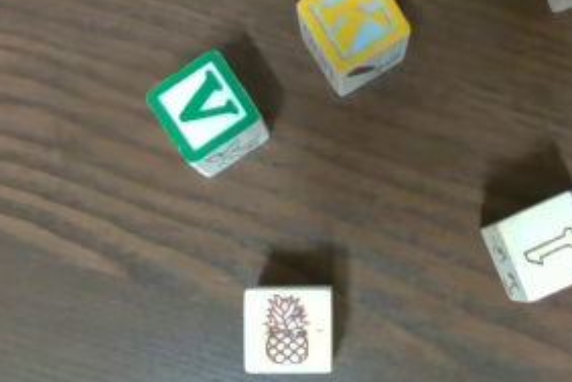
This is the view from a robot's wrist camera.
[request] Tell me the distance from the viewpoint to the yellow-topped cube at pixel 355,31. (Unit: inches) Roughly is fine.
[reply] 9
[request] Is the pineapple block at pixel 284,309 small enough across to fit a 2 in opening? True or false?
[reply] true
